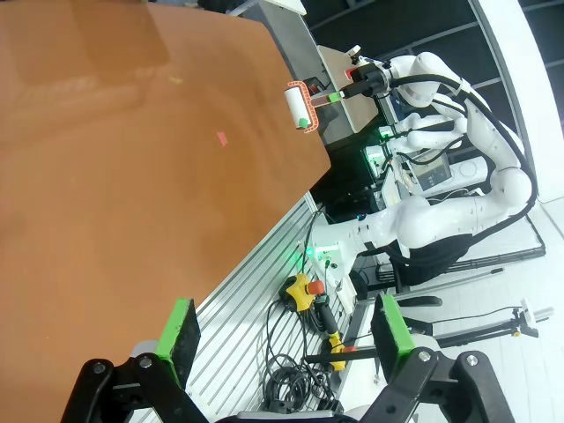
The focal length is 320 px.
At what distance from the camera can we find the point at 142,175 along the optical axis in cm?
45.5

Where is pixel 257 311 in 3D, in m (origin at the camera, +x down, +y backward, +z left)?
(0.227, -0.737, 0.057)

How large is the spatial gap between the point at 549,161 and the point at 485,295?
1766 millimetres

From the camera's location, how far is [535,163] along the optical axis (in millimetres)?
2628

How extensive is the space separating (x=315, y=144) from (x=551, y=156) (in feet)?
10.291

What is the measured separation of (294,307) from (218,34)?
757 mm

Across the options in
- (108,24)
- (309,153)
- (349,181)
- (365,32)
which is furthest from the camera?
(365,32)

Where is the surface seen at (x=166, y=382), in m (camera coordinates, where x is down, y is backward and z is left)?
(0.052, -0.086, 0.036)

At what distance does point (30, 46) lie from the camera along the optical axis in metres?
0.309

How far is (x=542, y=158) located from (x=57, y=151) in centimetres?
384.3

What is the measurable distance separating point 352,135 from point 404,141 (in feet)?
1.329

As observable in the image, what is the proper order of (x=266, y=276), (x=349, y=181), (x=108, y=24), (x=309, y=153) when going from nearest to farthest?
(x=108, y=24), (x=266, y=276), (x=309, y=153), (x=349, y=181)

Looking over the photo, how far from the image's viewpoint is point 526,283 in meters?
2.041

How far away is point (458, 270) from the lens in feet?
8.642

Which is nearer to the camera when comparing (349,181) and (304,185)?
(304,185)

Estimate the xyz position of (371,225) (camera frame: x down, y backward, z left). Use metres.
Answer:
(0.029, -1.002, -0.288)

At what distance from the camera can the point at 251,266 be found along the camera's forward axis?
2.522 ft

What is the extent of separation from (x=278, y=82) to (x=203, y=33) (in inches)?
13.08

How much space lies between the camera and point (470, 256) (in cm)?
269.4

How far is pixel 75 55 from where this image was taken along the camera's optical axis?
379mm

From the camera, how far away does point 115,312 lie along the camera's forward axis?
36.0 centimetres

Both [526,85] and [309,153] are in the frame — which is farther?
[526,85]

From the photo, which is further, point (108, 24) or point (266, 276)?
point (266, 276)
